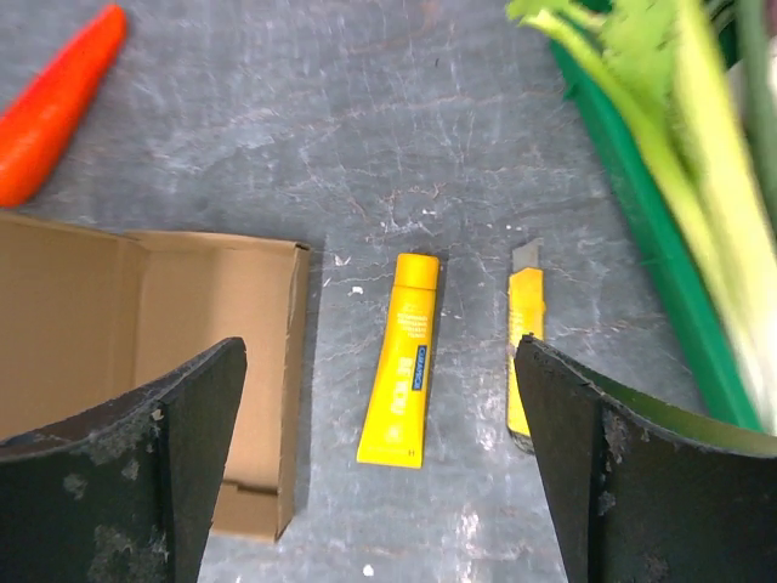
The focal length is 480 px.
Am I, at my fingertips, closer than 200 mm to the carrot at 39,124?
no
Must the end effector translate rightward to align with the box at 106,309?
no
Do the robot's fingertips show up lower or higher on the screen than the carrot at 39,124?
lower
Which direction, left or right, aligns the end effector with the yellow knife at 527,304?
right
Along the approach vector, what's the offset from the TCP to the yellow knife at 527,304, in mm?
117
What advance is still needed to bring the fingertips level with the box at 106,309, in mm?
115
